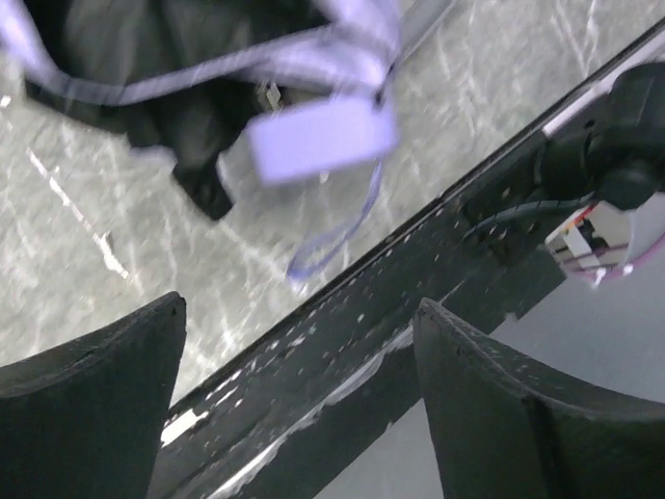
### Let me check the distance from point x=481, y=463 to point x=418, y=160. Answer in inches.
13.1 in

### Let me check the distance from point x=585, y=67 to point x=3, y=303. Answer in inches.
21.6 in

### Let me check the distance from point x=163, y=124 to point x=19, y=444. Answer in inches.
4.6 in

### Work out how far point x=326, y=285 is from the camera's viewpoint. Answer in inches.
14.6 in

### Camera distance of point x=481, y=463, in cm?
9.1 cm

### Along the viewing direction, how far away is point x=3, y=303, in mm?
312 mm

